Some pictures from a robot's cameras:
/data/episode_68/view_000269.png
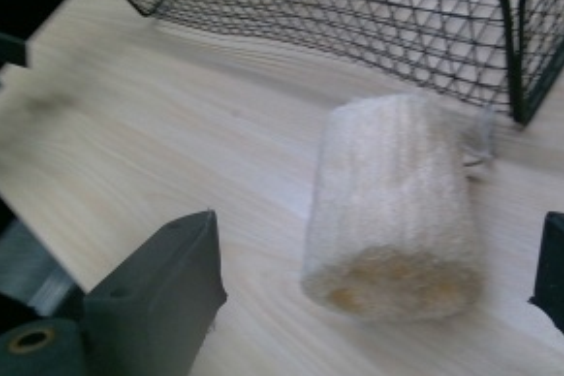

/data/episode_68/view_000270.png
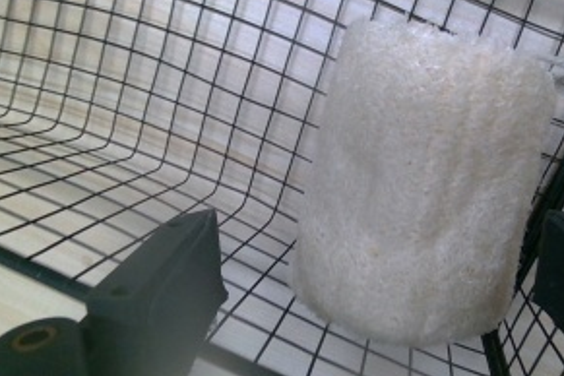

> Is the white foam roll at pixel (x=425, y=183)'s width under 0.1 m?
Yes
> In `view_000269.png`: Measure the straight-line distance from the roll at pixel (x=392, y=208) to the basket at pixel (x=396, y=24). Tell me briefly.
About 0.174 m.
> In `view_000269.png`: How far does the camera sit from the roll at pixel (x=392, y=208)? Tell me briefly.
The camera is 0.136 m from the roll at pixel (x=392, y=208).
